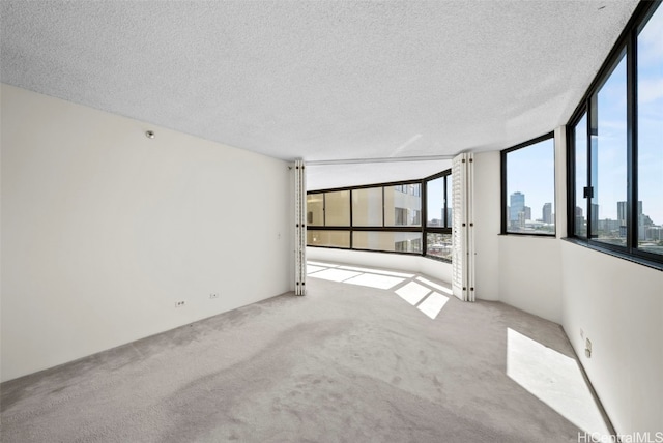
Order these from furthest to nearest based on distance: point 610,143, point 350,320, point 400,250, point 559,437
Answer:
point 400,250, point 350,320, point 610,143, point 559,437

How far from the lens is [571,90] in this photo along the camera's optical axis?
2.17 meters

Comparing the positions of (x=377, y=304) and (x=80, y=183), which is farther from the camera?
(x=377, y=304)

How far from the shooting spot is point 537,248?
3.38 m

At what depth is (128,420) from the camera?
1.66 meters

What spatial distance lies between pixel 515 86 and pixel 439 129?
3.23 feet

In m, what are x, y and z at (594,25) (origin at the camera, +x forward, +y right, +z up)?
(1.44, 1.44, 1.08)

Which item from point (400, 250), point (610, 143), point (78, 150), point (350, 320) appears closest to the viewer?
point (610, 143)

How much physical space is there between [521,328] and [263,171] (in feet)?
13.1

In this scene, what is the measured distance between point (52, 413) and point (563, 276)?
467 cm

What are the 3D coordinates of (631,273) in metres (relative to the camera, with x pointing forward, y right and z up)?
(1.39, 1.59, -0.28)

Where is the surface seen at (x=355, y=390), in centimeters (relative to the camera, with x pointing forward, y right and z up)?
(191, 18, -123)

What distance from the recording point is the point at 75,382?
205cm

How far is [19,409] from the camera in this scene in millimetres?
1756

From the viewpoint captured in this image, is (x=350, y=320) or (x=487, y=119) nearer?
(x=487, y=119)

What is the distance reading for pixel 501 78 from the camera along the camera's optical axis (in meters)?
1.94

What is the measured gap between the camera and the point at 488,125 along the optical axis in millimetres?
2922

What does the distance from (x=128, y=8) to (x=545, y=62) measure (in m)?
2.49

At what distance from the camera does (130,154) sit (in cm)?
271

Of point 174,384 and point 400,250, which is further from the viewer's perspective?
point 400,250

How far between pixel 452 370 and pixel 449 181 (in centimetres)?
388

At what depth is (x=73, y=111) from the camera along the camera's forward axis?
7.74 feet

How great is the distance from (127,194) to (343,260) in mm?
5452
